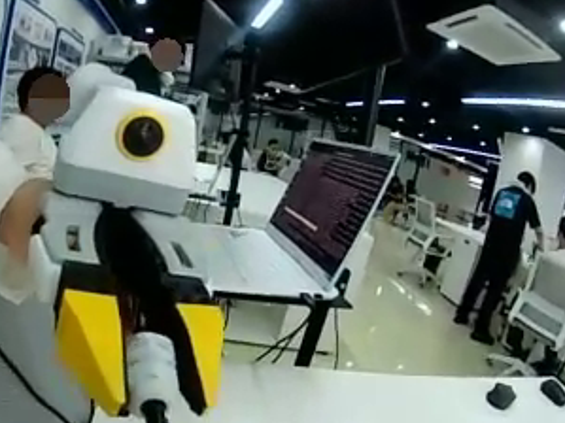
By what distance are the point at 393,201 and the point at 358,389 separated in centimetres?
519.2

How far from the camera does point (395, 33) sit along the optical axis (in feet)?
1.472

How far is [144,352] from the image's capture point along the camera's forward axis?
12.6cm

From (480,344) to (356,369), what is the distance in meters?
1.565

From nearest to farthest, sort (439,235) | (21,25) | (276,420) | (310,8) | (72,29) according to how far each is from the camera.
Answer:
(276,420) → (310,8) → (21,25) → (72,29) → (439,235)

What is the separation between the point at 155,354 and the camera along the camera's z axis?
127mm

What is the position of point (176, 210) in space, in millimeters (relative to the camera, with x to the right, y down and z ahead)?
(-62, -1, 228)

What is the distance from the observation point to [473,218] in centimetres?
538.9

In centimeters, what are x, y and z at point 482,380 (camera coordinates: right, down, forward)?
(49.5, 35.7, 78.8)

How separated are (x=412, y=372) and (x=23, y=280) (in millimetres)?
2462

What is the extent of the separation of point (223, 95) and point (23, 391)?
1490mm

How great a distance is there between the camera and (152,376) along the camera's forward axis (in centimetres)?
11.9

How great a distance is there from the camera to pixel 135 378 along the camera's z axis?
0.117 meters

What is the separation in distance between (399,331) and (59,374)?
2.857m

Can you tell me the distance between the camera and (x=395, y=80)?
5180 millimetres

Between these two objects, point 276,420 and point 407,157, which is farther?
point 407,157

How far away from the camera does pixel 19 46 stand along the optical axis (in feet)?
7.149

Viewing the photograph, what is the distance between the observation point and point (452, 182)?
18.200 ft

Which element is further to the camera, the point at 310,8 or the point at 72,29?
the point at 72,29

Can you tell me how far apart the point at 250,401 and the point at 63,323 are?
47.4 cm

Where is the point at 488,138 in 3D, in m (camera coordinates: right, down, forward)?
(3.343, -1.191, 5.670)

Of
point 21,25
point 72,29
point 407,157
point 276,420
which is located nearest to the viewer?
point 276,420

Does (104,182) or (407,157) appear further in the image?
(407,157)
